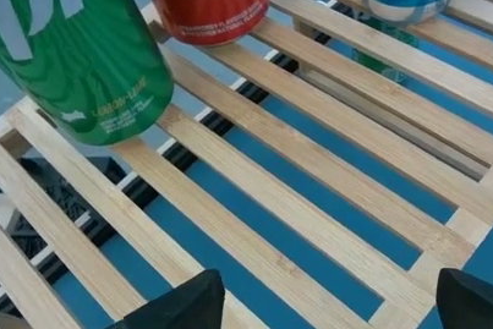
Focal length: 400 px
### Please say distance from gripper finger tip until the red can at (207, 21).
Approximately 0.168 m

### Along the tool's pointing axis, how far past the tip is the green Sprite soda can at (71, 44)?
Approximately 0.073 m

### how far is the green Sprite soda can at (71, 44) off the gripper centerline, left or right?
Left by 0.099 m

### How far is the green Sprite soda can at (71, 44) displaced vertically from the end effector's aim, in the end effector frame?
Up by 0.068 m

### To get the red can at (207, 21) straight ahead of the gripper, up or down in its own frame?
Up

